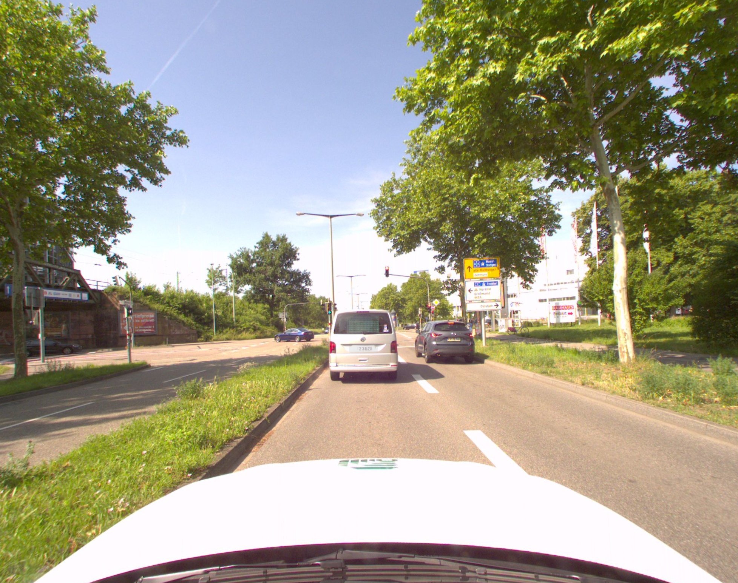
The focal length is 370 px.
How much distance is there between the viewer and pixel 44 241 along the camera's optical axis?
51.8 feet

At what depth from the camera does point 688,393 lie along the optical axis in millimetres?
6025

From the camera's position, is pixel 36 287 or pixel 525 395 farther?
pixel 36 287

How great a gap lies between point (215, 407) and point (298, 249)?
252 ft

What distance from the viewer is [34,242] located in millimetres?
15623

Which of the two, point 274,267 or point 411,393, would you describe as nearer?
point 411,393

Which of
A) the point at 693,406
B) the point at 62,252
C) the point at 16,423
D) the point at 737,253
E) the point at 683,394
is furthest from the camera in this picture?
the point at 62,252

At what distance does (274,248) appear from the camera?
260 feet

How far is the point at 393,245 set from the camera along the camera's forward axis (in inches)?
912

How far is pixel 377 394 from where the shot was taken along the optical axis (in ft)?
25.7

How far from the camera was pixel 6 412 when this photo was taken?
7970 millimetres

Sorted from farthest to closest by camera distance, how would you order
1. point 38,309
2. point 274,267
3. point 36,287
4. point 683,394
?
point 274,267 > point 38,309 > point 36,287 > point 683,394

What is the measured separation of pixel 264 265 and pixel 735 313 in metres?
70.7

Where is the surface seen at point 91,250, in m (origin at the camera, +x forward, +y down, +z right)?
(15.87, -1.74, -12.04)

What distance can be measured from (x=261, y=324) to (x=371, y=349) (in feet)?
187

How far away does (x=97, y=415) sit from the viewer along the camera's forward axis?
22.1 ft

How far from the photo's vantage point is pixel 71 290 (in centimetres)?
3827

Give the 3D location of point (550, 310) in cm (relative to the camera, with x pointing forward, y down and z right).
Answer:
(3652, 192, 1796)

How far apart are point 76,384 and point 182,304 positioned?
39199 mm

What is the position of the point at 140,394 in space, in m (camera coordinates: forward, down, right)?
(9.05, 2.59, -5.82)

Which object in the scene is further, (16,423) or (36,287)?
(36,287)

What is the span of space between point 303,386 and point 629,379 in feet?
23.4

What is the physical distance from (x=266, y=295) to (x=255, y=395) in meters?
71.9
